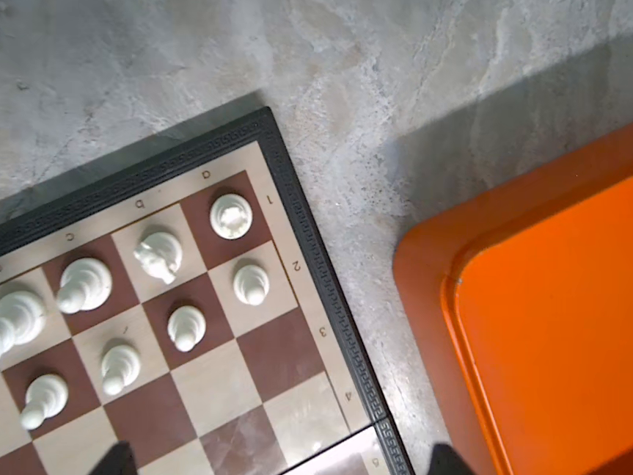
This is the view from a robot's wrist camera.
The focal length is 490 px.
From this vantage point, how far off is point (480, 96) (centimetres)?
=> 25.1
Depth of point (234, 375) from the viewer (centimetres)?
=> 22.6
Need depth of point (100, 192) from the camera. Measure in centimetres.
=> 20.4
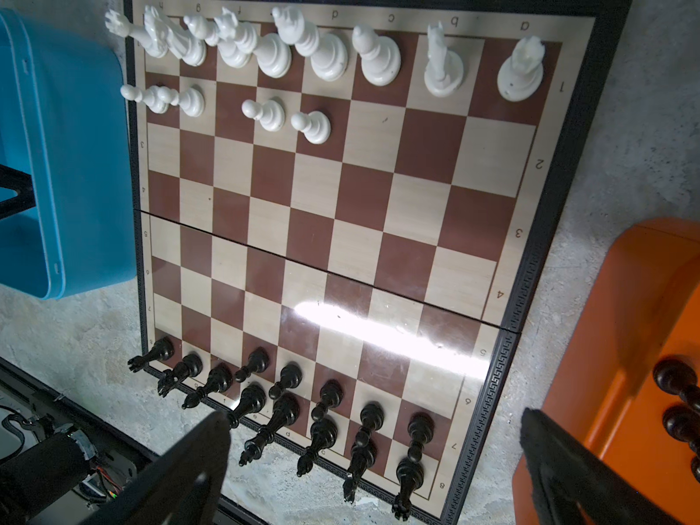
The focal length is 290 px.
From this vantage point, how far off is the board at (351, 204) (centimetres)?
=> 17.2
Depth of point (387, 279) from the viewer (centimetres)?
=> 17.2
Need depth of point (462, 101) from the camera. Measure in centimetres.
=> 13.8
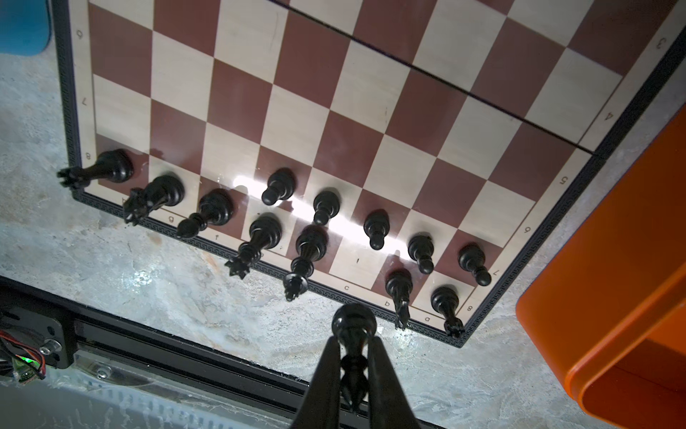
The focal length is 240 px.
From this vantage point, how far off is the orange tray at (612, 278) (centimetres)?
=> 12.8
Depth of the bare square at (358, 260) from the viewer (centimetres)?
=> 15.9
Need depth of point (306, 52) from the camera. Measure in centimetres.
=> 11.7
